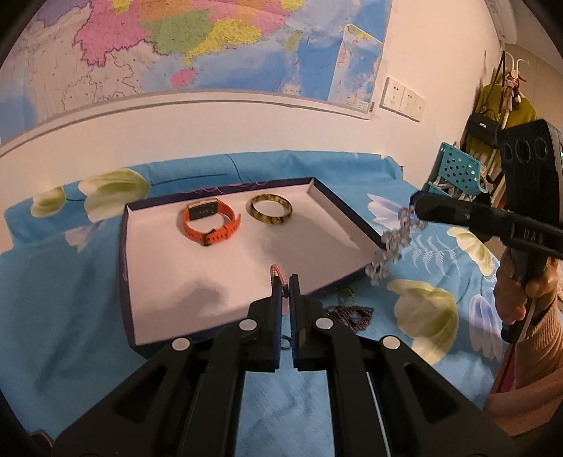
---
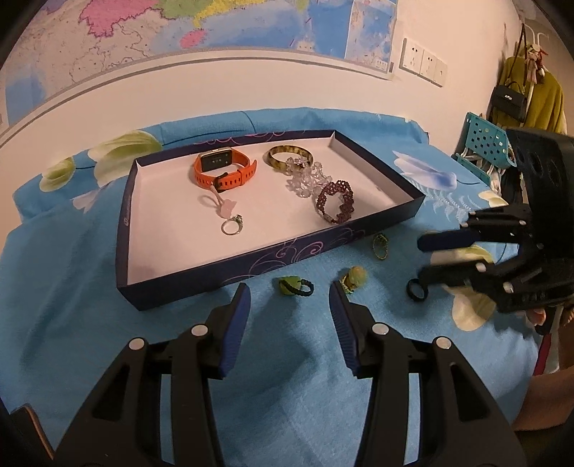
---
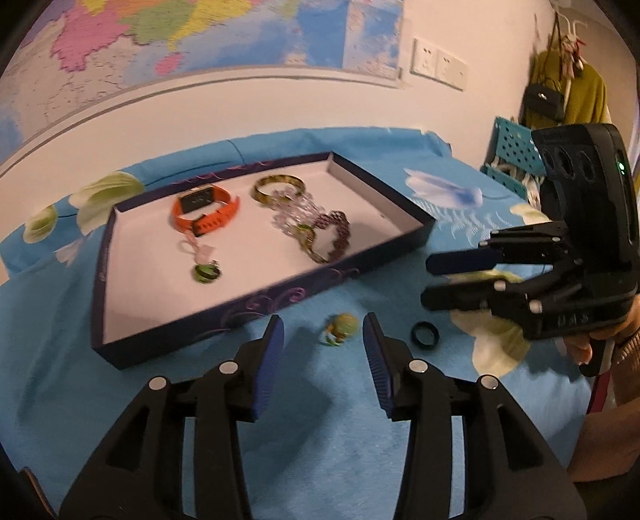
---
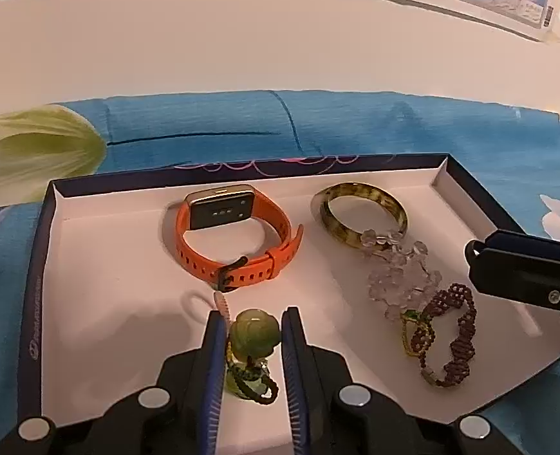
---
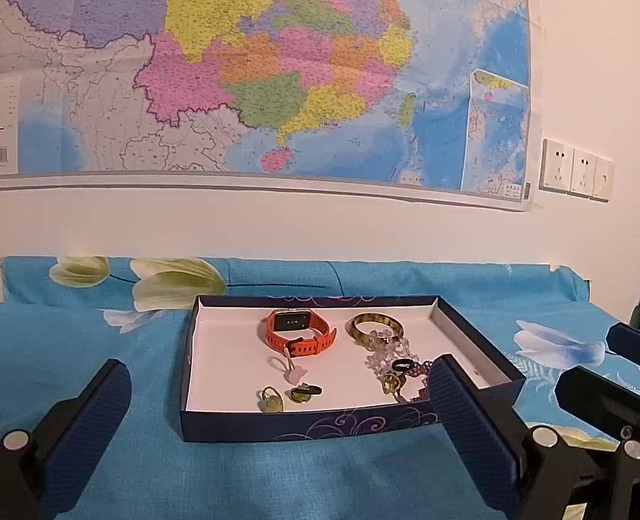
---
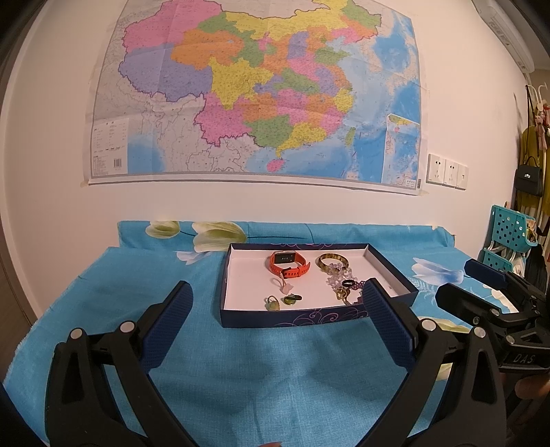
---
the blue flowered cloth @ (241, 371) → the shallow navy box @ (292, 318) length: 93 mm
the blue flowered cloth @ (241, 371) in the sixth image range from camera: 175 mm
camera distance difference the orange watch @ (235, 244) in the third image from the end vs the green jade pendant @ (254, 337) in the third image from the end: 110 mm
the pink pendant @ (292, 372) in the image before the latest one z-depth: 314 mm
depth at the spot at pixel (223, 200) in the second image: 214 mm
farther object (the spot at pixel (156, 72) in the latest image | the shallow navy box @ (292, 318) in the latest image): The spot at pixel (156, 72) in the latest image
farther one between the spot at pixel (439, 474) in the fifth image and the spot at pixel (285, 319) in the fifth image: The spot at pixel (285, 319) in the fifth image
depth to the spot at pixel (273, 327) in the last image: 243 mm
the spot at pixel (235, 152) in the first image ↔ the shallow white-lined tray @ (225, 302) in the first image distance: 263 mm
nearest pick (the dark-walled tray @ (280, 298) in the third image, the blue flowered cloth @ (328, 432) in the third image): The blue flowered cloth
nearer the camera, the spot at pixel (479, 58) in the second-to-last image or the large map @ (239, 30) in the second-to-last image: The large map @ (239, 30) in the second-to-last image
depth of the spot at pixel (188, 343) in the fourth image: 178 mm
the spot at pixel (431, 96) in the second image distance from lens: 475 mm
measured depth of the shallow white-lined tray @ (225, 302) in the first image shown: 189 mm
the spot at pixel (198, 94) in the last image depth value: 378 mm
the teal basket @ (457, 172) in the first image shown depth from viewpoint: 727 mm
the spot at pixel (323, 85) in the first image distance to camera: 348 mm
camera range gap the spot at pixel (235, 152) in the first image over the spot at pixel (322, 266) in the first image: 109 mm
